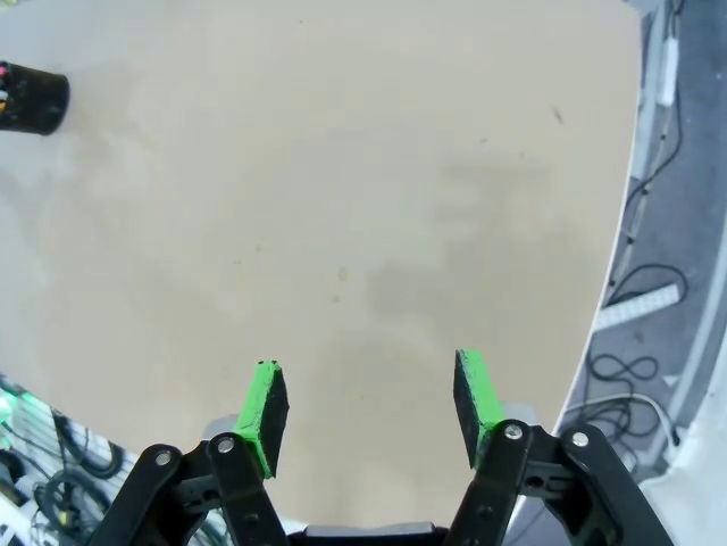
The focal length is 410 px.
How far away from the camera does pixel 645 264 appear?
113.5 cm

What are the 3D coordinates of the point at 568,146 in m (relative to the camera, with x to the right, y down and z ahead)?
(0.169, -0.113, 0.298)

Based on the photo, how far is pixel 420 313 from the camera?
34.3 cm

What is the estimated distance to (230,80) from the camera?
1.097ft

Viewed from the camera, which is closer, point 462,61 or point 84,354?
point 462,61

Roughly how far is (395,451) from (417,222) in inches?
8.37

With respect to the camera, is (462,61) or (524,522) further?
(524,522)

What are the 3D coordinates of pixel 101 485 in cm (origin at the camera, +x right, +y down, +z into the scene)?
(-52.6, 40.4, 63.7)

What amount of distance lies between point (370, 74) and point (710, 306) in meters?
1.486

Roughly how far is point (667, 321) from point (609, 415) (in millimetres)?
388

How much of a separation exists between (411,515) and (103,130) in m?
0.527

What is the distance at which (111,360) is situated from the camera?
41.1cm

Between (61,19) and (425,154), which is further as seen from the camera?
(61,19)

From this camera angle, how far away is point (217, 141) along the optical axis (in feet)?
1.135

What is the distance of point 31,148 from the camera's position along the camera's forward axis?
15.25 inches

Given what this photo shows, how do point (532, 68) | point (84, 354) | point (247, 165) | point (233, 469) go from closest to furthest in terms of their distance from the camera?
point (233, 469)
point (532, 68)
point (247, 165)
point (84, 354)

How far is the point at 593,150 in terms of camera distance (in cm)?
29.5

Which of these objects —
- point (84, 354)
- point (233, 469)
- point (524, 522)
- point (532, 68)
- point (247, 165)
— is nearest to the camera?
point (233, 469)

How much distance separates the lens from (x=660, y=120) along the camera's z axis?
1053mm

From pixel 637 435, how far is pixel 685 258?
0.658m

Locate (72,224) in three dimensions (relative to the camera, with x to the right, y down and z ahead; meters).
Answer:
(-0.338, -0.068, 0.391)

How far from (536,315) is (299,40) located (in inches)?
12.46

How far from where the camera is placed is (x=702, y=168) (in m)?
1.040
